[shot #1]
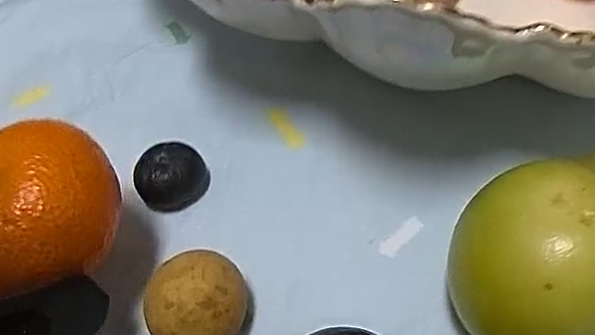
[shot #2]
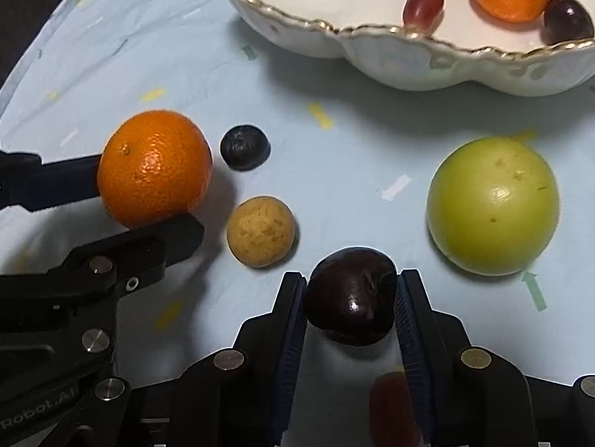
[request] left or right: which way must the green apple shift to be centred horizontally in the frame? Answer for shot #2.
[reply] left
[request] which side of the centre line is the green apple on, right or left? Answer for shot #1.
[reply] right
